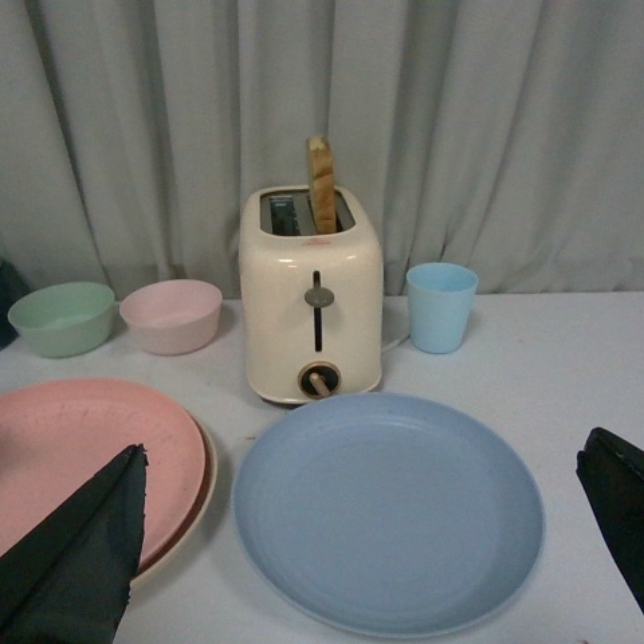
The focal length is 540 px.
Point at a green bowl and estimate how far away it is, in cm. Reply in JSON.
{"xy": [54, 334], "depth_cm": 59.8}
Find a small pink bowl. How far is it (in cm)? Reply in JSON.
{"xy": [161, 332], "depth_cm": 59.6}
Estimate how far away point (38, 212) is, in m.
0.647
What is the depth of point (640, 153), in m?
0.607
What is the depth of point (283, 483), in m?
0.433
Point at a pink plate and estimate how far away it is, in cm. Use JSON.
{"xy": [27, 446], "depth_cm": 47.0}
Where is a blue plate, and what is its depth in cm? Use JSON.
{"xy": [388, 513], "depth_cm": 40.6}
